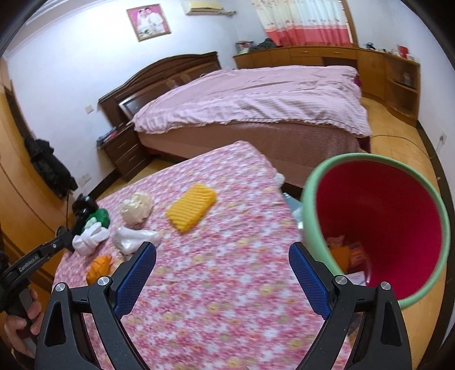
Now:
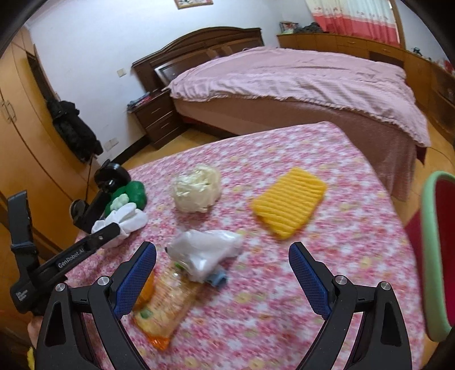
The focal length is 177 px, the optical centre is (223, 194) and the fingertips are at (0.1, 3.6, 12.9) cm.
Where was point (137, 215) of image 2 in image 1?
[102, 230]
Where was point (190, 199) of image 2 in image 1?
[129, 213]
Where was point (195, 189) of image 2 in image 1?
[131, 206]
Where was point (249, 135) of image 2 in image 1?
[179, 164]
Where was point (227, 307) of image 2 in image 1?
[150, 278]
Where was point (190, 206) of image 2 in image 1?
[131, 219]
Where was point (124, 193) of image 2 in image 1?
[94, 217]
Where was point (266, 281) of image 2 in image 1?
[172, 259]
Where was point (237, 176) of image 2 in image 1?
[164, 196]
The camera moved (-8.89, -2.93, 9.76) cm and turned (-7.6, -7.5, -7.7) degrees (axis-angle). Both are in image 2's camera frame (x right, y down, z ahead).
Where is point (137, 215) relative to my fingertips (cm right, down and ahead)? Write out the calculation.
Same point in image 1: (102, 230)
Lens distortion: too large to triangulate
Depth ≈ 23.6 cm
Right of the camera ≈ -12.6 cm
Down from the camera ≈ 3.0 cm
From the fingertips = (right, down, depth) − fingertips = (-12.6, 3.0, 23.6) − (0.1, 3.6, 12.9) = (-12.7, -0.6, 10.7) cm
Between the fingers? no
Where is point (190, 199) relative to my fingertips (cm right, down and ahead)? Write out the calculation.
Same point in image 1: (129, 213)
Lens distortion: too large to triangulate
Depth ≈ 19.5 cm
Right of the camera = (x − centre x) × depth ÷ focal length = (190 − 223) × 19.5 ÷ 177 = -3.6 cm
Down from the camera = (y − centre y) × depth ÷ focal length = (199 − 194) × 19.5 ÷ 177 = 0.6 cm
From the fingertips = (right, down, depth) − fingertips = (-3.6, 0.6, 19.5) − (0.1, 3.6, 12.9) = (-3.7, -3.0, 6.6) cm
Between the fingers? no
